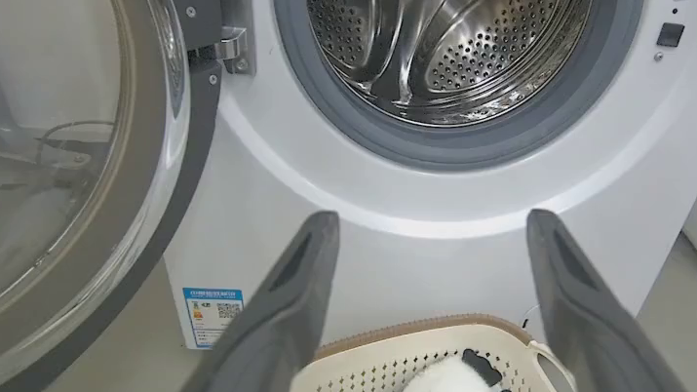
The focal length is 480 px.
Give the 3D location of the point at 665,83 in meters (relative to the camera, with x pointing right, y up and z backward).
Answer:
(0.322, 0.117, -0.436)

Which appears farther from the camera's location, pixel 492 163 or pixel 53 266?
pixel 492 163

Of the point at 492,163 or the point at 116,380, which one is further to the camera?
the point at 116,380

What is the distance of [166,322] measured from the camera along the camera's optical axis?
762 mm

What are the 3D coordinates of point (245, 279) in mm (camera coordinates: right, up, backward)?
(-120, -99, -594)

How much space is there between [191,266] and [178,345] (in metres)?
0.195

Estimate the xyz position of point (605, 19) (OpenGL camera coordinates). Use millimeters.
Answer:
(245, 172, -419)

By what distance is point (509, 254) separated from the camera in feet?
1.803

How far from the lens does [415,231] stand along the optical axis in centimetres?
54.4

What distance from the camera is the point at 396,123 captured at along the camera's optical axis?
1.673 ft

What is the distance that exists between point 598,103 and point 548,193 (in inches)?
4.53

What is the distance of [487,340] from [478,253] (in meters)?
0.104

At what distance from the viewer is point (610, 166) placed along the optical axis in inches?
19.16

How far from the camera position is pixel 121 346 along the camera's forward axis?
2.390 feet

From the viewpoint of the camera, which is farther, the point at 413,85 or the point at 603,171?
the point at 413,85

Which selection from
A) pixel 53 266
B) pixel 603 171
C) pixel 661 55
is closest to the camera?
pixel 53 266

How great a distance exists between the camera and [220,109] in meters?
0.478

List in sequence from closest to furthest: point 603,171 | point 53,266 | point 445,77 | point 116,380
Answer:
point 53,266
point 603,171
point 116,380
point 445,77

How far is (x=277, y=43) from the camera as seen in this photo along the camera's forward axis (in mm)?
459

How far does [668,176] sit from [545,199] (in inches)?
5.46

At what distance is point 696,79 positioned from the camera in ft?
1.360

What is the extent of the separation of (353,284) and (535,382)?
0.240 meters

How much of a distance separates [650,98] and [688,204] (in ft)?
0.479
